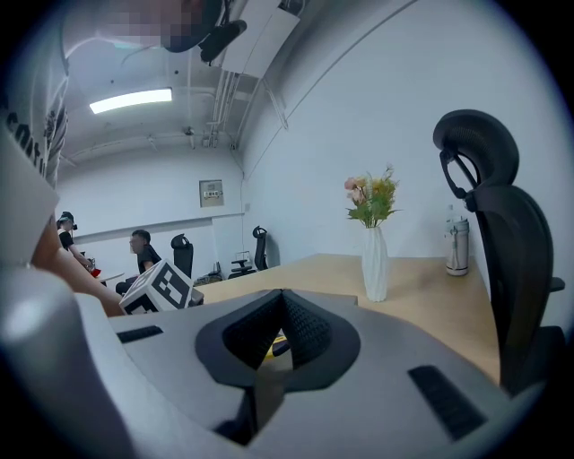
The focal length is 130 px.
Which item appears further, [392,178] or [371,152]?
[371,152]

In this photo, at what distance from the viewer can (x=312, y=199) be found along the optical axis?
1.13 m

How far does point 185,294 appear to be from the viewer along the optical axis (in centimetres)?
15.1

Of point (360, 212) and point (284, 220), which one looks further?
point (284, 220)

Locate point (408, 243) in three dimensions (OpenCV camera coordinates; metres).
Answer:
(0.622, 0.093, 0.544)

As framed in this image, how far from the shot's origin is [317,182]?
105.3 centimetres

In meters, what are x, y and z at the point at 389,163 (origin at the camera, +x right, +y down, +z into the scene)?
(0.541, -0.320, 0.568)

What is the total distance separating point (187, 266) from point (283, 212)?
1.25 m

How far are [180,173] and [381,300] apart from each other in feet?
10.68

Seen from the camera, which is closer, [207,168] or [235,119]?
[235,119]

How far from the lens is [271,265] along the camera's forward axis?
2.11 meters

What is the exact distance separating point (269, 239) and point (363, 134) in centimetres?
171.6

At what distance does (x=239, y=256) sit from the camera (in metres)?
2.63

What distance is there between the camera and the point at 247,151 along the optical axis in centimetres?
234.1

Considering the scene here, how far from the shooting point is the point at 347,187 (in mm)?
357

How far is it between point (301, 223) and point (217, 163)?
2433 millimetres

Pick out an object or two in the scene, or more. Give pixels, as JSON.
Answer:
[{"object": "small bottle", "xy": [457, 238]}, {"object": "black office chair", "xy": [502, 241]}]

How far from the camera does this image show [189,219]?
2245 mm
